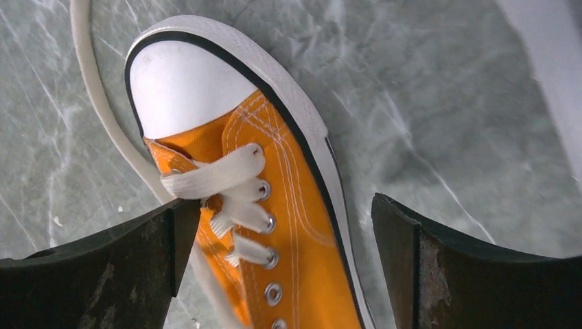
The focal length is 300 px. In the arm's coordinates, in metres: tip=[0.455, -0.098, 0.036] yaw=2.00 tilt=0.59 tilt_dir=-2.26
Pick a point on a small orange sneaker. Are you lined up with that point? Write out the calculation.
Small orange sneaker: at (233, 129)
Where the gripper would land: (284, 200)
Gap right in the picture: about -0.018 m
Gap up in the picture: about 0.038 m
Picture right, in the arm's axes = (cos(yaw), sin(yaw)) = (cos(2.00), sin(2.00)) = (-0.416, 0.909)
Picture up, in the arm's axes = (-sin(yaw), cos(yaw)) = (-0.909, -0.416)
Move = gap right * picture right + gap up * picture up = -0.018 * (-0.416, 0.909) + 0.038 * (-0.909, -0.416) = (-0.027, -0.032) m
Target = tip + move = (0.455, -0.098) + (-0.027, -0.032) = (0.428, -0.130) m
Length of the move = sqrt((-0.027)^2 + (-0.032)^2) = 0.042 m
Lined up (within 0.02 m)? 0.042 >= 0.02, so no
